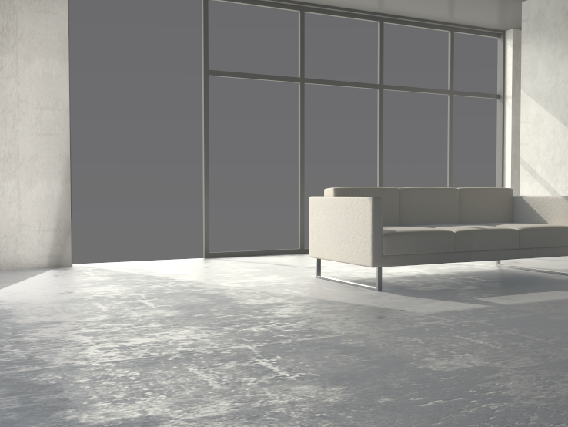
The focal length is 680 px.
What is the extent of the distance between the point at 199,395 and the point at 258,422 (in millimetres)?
311

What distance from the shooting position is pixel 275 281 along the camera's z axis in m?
4.74

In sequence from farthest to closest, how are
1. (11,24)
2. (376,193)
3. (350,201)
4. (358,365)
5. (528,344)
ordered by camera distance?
(11,24), (376,193), (350,201), (528,344), (358,365)

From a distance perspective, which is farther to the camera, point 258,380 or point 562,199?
point 562,199

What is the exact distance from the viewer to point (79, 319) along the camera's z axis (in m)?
3.31

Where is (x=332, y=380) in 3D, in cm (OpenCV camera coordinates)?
(16, 55, 224)

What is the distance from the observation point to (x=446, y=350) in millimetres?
2669

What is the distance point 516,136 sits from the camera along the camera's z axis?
798 cm

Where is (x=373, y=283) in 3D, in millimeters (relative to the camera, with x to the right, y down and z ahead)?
(611, 476, 4659)

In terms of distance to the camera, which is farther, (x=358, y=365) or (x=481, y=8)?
(x=481, y=8)

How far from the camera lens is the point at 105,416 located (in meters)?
1.87

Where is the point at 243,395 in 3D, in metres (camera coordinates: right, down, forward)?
(-0.12, 0.55, 2.06)

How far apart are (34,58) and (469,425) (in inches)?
191

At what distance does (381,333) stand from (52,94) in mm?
3808

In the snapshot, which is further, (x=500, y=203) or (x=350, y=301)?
(x=500, y=203)

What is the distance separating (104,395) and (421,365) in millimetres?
1097

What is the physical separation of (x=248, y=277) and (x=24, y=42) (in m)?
2.64

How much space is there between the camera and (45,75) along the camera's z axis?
557 centimetres

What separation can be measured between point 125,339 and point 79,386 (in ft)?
2.29

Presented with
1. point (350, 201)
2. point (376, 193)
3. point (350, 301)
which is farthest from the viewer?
point (376, 193)

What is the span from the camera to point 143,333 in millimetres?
2982

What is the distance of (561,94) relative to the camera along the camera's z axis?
6.40 meters

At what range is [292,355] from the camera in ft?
8.45
